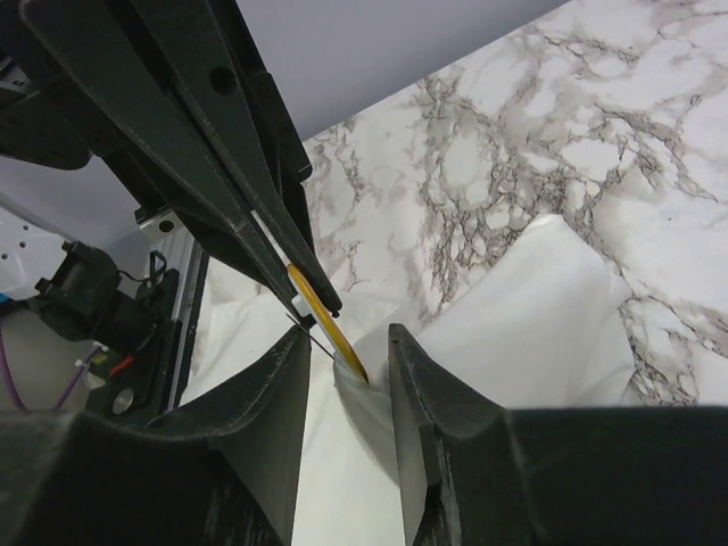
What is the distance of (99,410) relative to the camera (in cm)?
51.4

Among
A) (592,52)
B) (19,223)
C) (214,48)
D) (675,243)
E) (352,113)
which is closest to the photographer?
(214,48)

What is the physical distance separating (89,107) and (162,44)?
0.038 meters

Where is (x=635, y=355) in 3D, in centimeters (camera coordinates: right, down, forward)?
(17.6, 5.2, 29.0)

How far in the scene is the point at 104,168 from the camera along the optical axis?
701mm

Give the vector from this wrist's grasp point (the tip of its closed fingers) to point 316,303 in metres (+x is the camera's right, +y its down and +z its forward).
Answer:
(-0.009, -0.011, -0.011)

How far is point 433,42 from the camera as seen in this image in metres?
0.600

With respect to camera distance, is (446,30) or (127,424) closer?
(127,424)

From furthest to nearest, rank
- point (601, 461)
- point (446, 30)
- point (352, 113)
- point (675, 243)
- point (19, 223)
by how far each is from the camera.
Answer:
point (352, 113), point (446, 30), point (19, 223), point (675, 243), point (601, 461)

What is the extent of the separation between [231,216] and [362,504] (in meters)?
0.256

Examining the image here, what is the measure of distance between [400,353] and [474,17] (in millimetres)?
604

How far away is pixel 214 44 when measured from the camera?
0.139 m

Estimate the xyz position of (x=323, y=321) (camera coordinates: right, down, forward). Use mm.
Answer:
(-13, 14, 137)

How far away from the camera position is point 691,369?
27.1 cm

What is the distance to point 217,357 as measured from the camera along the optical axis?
1.544 feet

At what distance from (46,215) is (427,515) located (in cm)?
89.7

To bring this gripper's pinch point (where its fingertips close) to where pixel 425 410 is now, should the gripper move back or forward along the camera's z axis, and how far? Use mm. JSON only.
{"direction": "back", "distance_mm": 71}

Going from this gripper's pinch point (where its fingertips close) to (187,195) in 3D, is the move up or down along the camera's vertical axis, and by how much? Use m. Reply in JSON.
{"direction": "up", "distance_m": 0.050}

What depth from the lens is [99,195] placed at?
0.737 meters

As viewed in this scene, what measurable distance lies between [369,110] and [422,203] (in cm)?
22.5

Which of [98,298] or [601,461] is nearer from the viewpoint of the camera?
[601,461]

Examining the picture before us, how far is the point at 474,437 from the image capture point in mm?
42

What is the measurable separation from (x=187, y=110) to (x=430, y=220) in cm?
32.8

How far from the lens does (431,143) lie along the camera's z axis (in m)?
0.513

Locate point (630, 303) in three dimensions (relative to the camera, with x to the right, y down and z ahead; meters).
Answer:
(0.185, 0.019, 0.310)

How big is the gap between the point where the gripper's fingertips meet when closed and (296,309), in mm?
19

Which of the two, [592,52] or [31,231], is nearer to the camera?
[31,231]
